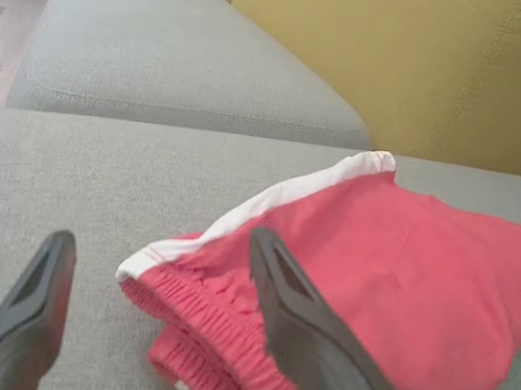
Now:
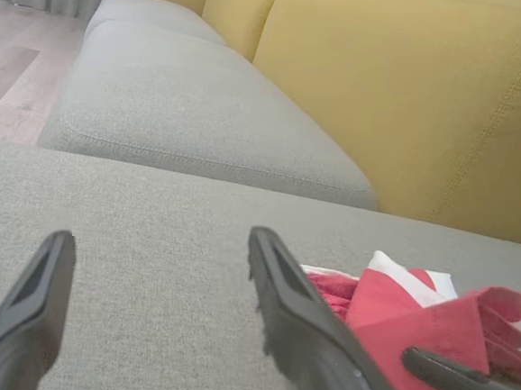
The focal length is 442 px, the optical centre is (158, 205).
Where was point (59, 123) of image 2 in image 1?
[27, 80]
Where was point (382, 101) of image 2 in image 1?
[373, 34]
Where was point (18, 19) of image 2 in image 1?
out of view
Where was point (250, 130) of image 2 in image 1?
[234, 73]
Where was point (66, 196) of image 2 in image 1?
[35, 160]
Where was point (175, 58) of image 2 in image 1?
[148, 1]
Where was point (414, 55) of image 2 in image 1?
out of view
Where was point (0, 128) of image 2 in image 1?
out of view
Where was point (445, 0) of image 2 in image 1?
out of view
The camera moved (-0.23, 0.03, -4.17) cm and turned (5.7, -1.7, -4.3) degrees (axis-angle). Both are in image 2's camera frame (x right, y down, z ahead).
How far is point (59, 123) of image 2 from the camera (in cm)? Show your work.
In image 1: (27, 80)
Lens distortion: small
Corrected for the turn = (27, 80) rotated by (-5.7, 1.7, 4.3) degrees = (52, 118)
Disparity in x = 52 - 59 = -7 px, too small to triangulate
Depth ~ 67.7 cm
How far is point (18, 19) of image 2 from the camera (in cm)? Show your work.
In image 1: out of view, so can't triangulate
Depth ~ 297.1 cm
